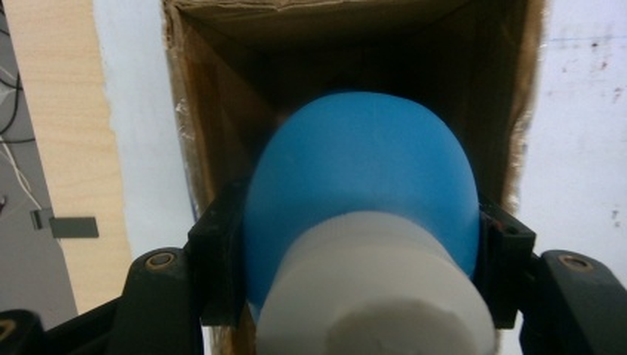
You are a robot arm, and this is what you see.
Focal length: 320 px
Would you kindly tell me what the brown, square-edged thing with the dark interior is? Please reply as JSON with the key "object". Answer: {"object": "cardboard box"}
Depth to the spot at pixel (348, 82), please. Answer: 0.249 meters
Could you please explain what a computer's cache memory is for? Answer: Cache memory keeps frequently used data close to the processor so that it can be reached more quickly.
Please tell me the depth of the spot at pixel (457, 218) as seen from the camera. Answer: 0.076 meters
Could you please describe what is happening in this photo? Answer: A black two-fingered gripper is holding a rounded object with a blue part and a whitish part. Below it is an open cardboard container with a dark interior. Some cables and a pale wooden edge can be seen on the left side.
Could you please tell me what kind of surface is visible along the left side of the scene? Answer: There is a light wood-coloured surface along the left, with a whitish area beside it.
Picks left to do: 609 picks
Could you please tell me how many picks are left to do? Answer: There are 609 picks left to do.
